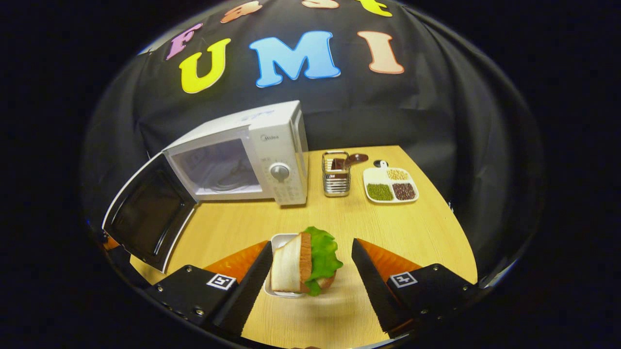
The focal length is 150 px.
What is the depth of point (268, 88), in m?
0.504
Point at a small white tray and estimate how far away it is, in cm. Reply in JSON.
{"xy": [374, 175], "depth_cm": 45.4}
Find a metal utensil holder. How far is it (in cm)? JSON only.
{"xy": [337, 177], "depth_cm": 38.4}
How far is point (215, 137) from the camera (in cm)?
29.0
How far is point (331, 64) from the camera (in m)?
0.451
